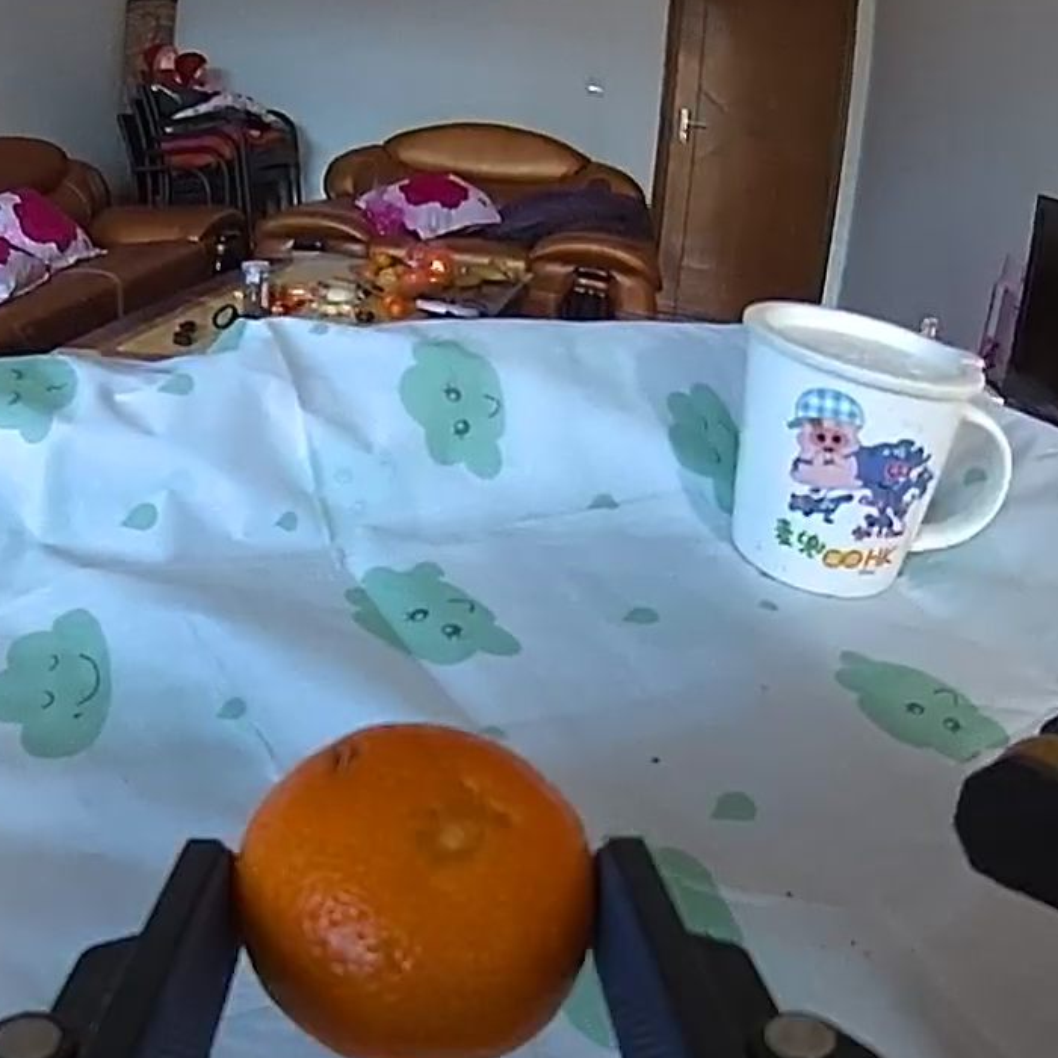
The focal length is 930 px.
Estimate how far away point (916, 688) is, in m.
0.286
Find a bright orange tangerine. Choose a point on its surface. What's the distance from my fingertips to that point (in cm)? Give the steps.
Where the fingertips would meet: at (412, 870), depth ≈ 13.1 cm
Bright orange tangerine: at (414, 897), depth ≈ 10.1 cm
Forward = object depth − fingertip depth = 10.1 − 13.1 = -3.0 cm
Right of the fingertips ≈ 0.0 cm
Down from the fingertips ≈ -0.5 cm
Total distance = √(forward² + right² + down²) = √((-3.0)² + 0.0² + (-0.5)²) = 3.0 cm
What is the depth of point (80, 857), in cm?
20.8
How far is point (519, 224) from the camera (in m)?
3.256
